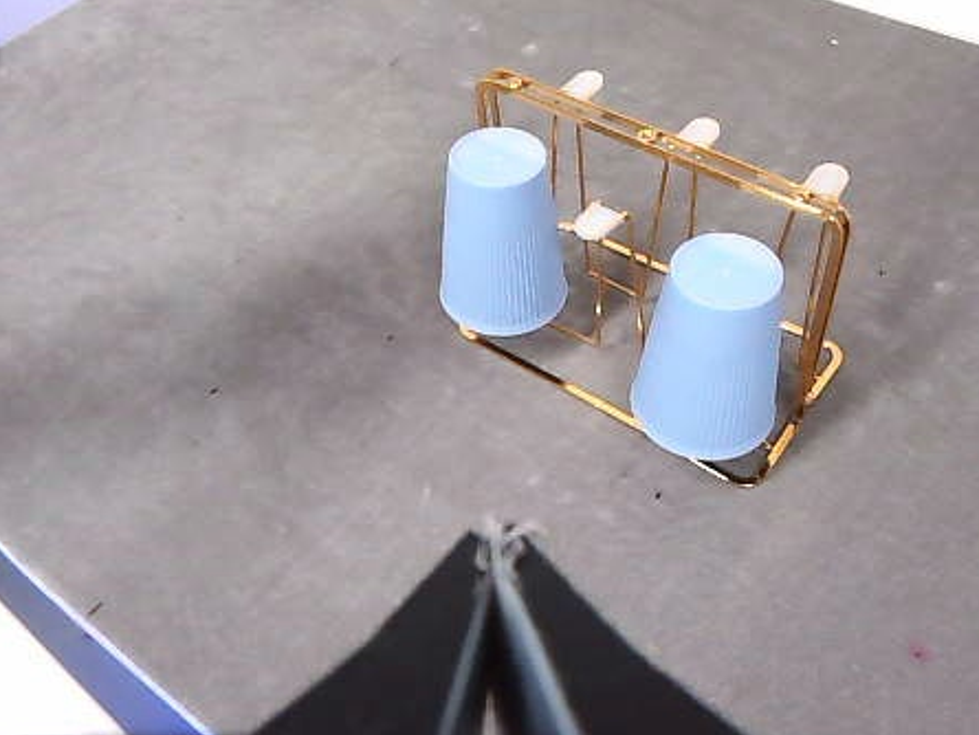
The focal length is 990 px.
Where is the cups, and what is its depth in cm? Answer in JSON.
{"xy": [502, 234], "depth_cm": 53.3}
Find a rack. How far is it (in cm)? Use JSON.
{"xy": [828, 276], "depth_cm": 50.4}
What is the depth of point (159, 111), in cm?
83.7
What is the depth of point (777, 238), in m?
0.699
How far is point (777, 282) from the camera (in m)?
0.478
